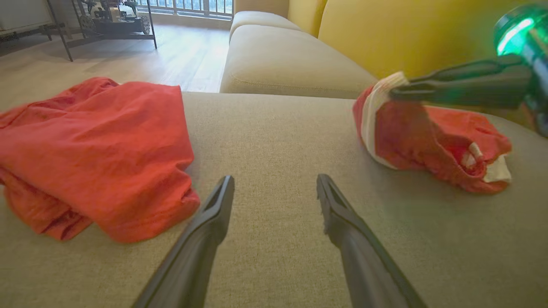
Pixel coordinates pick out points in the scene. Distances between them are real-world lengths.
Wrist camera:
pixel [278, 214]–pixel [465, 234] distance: 7.6 inches
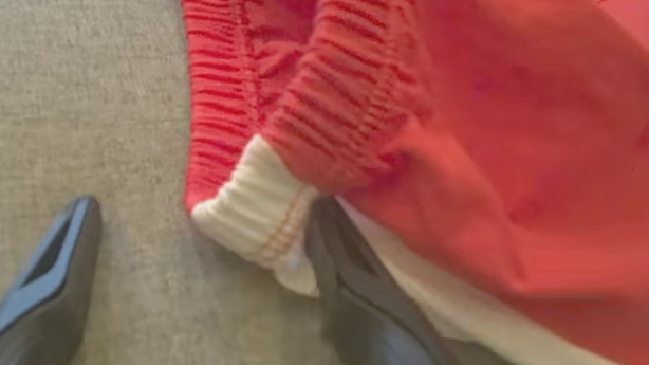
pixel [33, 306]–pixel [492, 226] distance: 3.1 inches
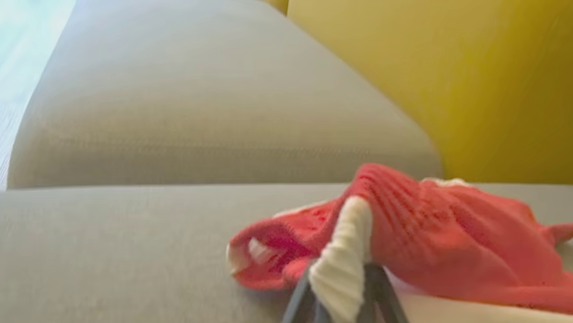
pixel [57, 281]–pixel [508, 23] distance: 23.5 inches
